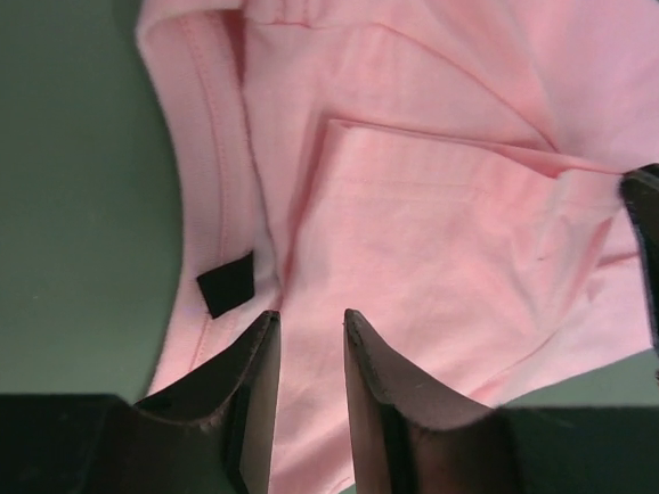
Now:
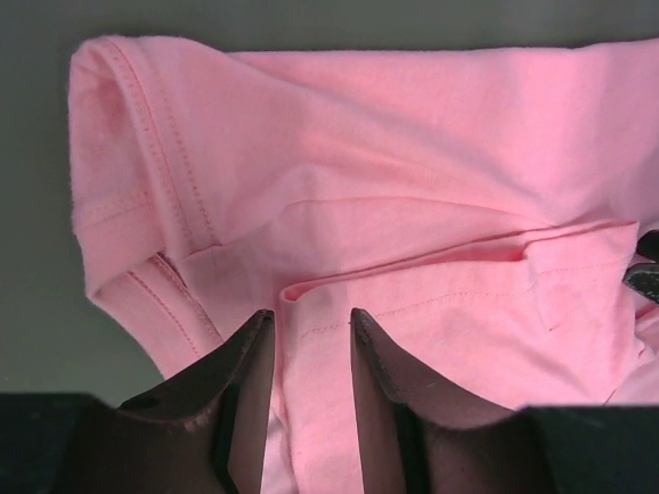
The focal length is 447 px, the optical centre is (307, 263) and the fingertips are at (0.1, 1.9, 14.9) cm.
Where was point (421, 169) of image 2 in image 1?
[489, 43]
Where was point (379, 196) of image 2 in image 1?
[445, 56]
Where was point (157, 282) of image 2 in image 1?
[212, 56]
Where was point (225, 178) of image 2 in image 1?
out of view
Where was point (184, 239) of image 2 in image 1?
[275, 1]
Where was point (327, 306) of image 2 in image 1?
[368, 156]
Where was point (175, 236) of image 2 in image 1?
out of view
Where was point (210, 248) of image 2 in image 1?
[293, 26]
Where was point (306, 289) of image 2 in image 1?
[354, 125]
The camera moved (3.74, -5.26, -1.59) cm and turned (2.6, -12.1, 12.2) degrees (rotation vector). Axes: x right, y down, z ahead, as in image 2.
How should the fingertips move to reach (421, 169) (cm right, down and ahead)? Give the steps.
Same point in image 1: (489, 43)
Lens distortion: small
With the camera's turn undone = (489, 43) rotated by (-2.6, 12.1, -12.2) degrees = (549, 0)
Disparity in y = 0 - 169 = -169 px
Pixels from centre = 0 - 263 = -263 px
Depth = (focal length · move down - pixels from centre · move ahead) / disparity = (447 · (-5.26) - (-263) · (-1.59)) / (-169) = (-2351.22 - 418.17) / (-169) = -2769.39 / (-169) = 16.4 cm
Right of the camera = (x - centre x) · depth / focal length = (421 - 307) · 16.4 / 447 = 4.2 cm
Down from the camera = (y - centre y) · depth / focal length = (169 - 263) · 16.4 / 447 = -3.4 cm
Offset = (right, down, depth) - fingertips = (4.2, -3.4, 16.4) - (0.1, 1.9, 14.9) = (4.1, -5.3, 1.5) cm
Between the fingers? no
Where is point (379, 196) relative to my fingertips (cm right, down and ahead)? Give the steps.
Same point in image 1: (445, 56)
Lens distortion: small
With the camera's turn undone = (445, 56) rotated by (-2.6, 12.1, -12.2) degrees = (502, 28)
Disparity in y = 28 - 196 = -168 px
Pixels from centre = 28 - 263 = -235 px
Depth = (focal length · move down - pixels from centre · move ahead) / disparity = (447 · (-5.26) - (-235) · (-1.59)) / (-168) = (-2351.22 - 373.65) / (-168) = -2724.87 / (-168) = 16.2 cm
Right of the camera = (x - centre x) · depth / focal length = (379 - 307) · 16.2 / 447 = 2.6 cm
Down from the camera = (y - centre y) · depth / focal length = (196 - 263) · 16.2 / 447 = -2.4 cm
Offset = (right, down, depth) - fingertips = (2.6, -2.4, 16.2) - (0.1, 1.9, 14.9) = (2.5, -4.3, 1.3) cm
Between the fingers? no
